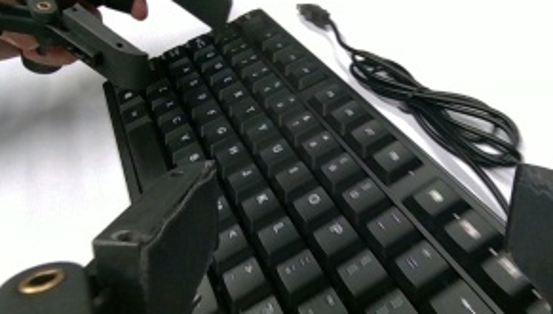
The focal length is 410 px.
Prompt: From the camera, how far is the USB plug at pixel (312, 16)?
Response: 0.314 m or so.

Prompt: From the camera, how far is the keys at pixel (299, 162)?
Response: 0.192 m or so.

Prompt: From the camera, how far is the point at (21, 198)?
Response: 0.262 m or so.

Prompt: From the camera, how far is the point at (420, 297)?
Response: 0.135 m or so.

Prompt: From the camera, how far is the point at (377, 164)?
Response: 0.178 m or so.

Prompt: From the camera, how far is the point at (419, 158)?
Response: 0.174 m or so.

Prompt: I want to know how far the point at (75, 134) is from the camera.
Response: Somewhere near 0.296 m.

